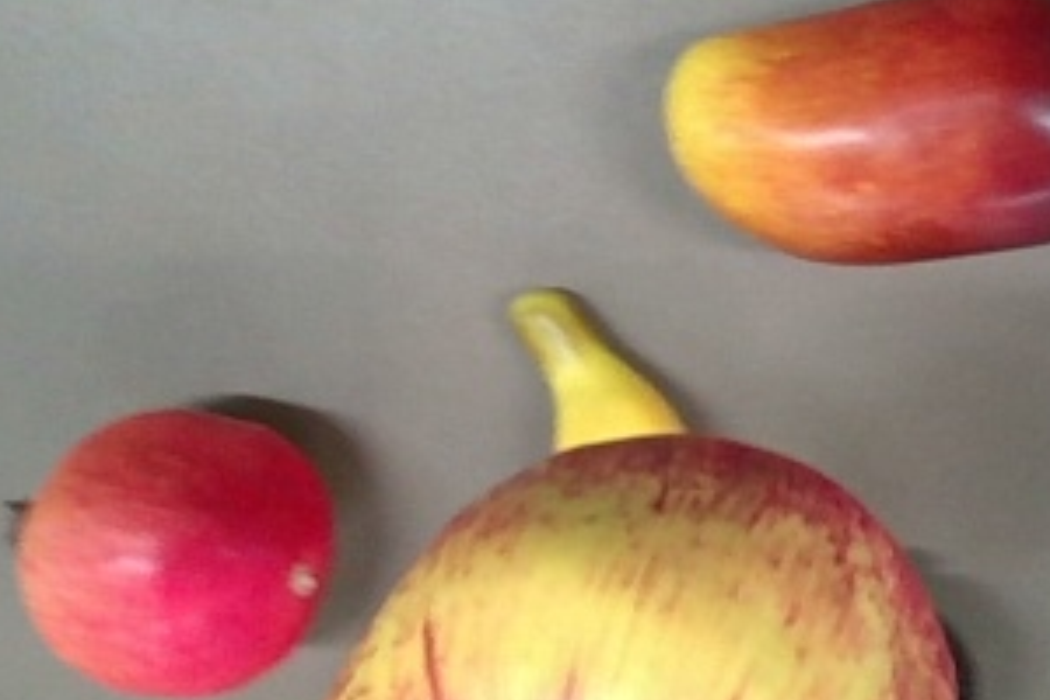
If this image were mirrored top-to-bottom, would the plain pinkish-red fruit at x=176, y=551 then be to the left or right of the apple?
left
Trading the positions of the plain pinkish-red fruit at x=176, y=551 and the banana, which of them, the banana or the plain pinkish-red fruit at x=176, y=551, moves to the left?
the banana
